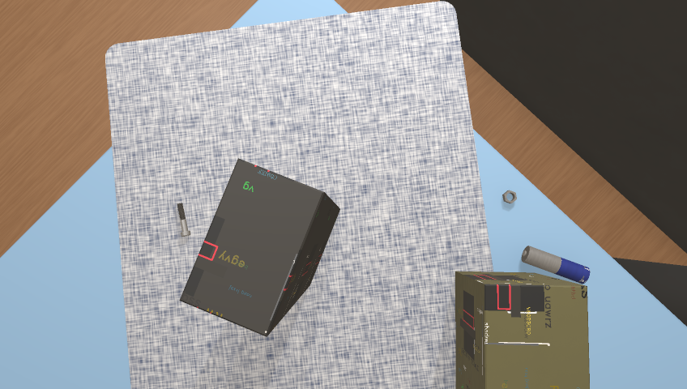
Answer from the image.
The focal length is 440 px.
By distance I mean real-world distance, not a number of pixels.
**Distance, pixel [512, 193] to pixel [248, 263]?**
about 0.25 metres

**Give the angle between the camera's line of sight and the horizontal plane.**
about 85 degrees

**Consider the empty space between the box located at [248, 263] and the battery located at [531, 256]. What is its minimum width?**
about 0.15 metres

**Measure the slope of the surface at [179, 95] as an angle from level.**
about 0 degrees

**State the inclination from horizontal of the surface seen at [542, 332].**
about 0 degrees

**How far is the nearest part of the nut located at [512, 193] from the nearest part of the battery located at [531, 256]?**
about 0.04 metres

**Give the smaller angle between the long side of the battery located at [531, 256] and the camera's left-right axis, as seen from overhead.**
about 20 degrees

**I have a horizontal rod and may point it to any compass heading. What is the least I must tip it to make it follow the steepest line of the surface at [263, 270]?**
about 0 degrees

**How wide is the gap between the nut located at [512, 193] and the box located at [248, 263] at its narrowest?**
about 0.14 metres

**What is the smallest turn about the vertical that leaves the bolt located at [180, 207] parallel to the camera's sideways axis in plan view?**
about 77 degrees

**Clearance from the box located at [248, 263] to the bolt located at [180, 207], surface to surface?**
about 0.07 metres

